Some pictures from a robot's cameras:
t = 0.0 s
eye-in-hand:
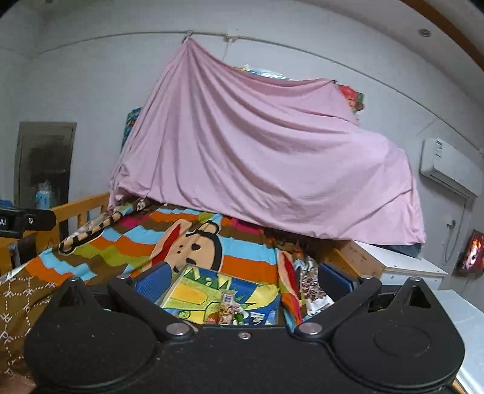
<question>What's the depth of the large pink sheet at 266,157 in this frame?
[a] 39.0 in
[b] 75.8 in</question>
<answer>a</answer>
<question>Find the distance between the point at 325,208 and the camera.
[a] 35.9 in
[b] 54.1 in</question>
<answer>a</answer>
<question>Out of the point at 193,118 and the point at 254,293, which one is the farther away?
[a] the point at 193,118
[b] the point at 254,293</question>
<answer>a</answer>
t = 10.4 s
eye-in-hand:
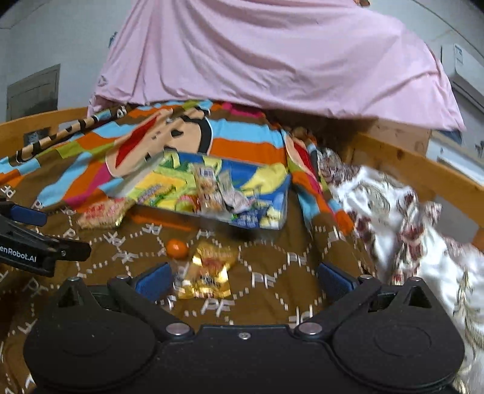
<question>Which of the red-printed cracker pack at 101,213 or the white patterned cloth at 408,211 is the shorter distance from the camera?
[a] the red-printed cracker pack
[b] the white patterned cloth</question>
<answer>b</answer>
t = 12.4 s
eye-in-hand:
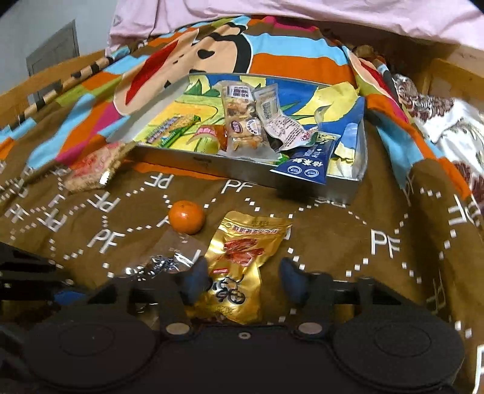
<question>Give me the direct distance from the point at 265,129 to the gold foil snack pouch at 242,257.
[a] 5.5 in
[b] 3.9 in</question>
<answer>a</answer>
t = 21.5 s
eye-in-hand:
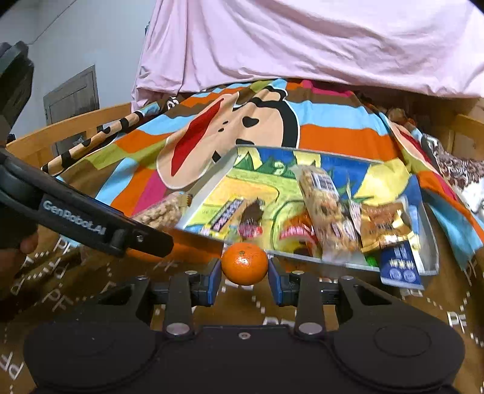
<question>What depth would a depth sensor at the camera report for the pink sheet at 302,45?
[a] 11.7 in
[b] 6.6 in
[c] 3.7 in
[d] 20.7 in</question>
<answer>d</answer>
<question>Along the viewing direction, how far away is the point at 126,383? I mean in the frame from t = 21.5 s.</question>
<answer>1.3 in</answer>
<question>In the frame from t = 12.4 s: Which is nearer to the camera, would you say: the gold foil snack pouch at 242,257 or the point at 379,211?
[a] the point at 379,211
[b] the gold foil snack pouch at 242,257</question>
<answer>b</answer>
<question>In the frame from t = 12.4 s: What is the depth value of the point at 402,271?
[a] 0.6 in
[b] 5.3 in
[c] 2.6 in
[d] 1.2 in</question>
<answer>b</answer>
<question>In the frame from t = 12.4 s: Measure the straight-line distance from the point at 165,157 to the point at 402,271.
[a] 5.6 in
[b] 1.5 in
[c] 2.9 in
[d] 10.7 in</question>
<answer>d</answer>
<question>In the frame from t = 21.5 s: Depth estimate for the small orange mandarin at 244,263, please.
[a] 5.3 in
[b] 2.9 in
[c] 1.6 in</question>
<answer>a</answer>
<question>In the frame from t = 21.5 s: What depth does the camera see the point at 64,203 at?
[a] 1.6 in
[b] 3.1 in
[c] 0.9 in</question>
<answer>b</answer>
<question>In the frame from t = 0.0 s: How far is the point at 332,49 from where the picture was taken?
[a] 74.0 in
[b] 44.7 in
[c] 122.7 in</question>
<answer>b</answer>
